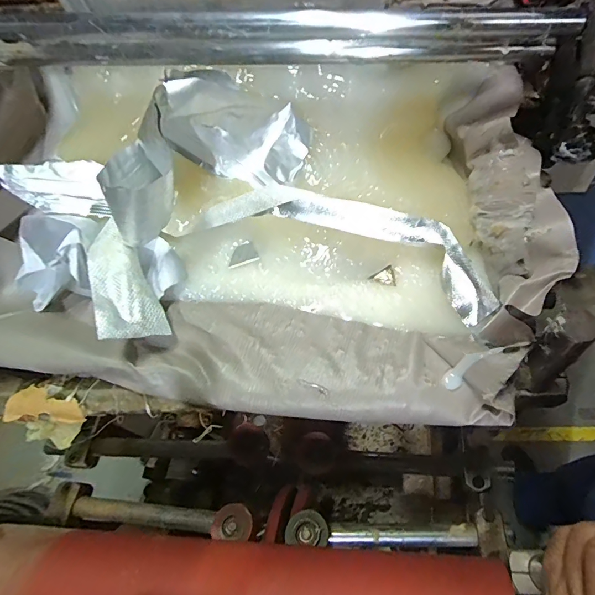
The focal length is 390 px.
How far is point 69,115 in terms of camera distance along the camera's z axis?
40.6 centimetres

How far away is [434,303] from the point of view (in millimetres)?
273

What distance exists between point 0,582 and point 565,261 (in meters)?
0.511

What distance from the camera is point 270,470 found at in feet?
2.565

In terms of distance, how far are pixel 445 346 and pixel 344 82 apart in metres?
0.242

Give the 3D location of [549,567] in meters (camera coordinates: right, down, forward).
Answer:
(0.150, 0.160, 0.212)

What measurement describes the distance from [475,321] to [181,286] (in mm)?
224

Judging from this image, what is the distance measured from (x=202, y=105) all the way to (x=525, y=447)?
1.449 meters

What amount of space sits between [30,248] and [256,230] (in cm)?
15.3

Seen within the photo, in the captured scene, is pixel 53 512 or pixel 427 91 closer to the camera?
pixel 427 91

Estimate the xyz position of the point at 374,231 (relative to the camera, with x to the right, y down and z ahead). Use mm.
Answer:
(58, -49, 283)

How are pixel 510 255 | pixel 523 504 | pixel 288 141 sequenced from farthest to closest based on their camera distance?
1. pixel 523 504
2. pixel 288 141
3. pixel 510 255

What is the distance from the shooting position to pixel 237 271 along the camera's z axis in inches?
12.49

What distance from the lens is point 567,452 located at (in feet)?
4.009

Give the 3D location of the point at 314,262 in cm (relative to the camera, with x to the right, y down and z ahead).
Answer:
(1.5, -2.7, 29.9)

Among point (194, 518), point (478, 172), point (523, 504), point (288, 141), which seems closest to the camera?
point (478, 172)

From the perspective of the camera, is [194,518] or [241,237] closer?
[241,237]

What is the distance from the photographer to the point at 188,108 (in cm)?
29.6

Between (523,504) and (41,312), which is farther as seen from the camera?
(523,504)

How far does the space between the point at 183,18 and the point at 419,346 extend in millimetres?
270

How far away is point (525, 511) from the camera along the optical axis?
1178 mm

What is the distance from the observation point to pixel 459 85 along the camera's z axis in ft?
1.030

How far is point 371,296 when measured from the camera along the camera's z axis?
0.286 meters
